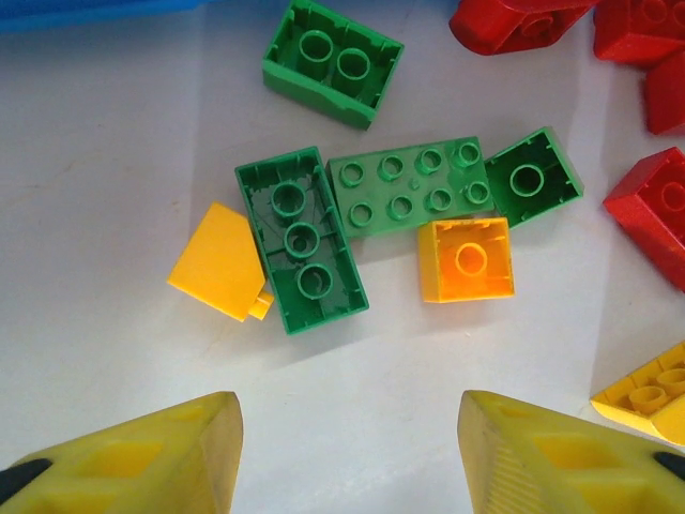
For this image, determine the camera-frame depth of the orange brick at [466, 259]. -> Somewhere near 166 millimetres.
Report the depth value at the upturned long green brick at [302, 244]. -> 158 millimetres from the camera.
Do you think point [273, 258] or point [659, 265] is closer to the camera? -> Point [273, 258] is nearer the lens.
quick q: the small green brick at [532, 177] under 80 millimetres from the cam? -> no
